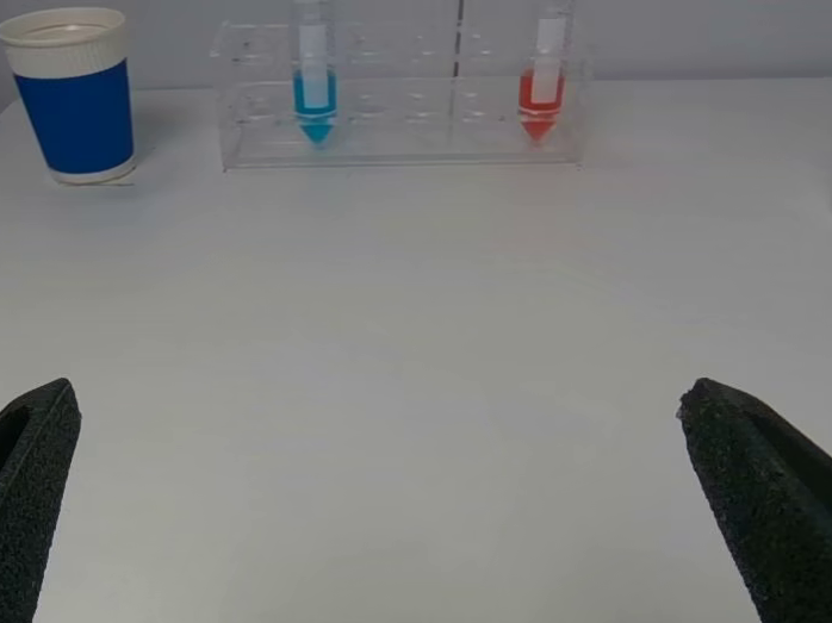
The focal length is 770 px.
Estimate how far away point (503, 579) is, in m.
0.256
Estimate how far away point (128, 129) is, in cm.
50.5
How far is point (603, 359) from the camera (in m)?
0.347
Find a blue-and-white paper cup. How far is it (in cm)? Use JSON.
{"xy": [66, 43], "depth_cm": 44.4}
